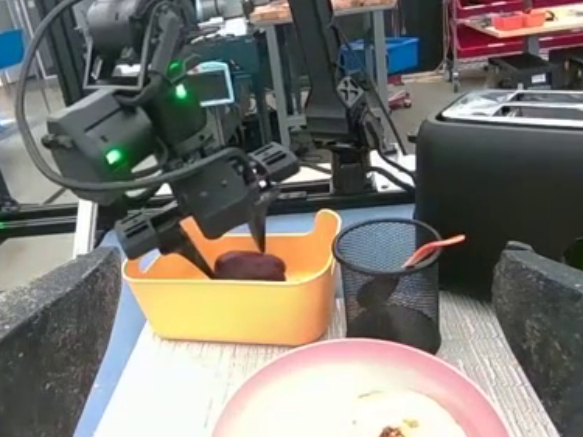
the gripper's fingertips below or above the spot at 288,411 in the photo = above
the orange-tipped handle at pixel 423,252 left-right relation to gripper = right
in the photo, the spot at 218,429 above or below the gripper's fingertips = below
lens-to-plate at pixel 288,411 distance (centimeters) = 37.1
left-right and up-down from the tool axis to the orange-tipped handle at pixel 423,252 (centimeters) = right 12.2 and down 13.6
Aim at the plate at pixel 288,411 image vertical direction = down
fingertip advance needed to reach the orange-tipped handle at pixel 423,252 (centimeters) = 25.1
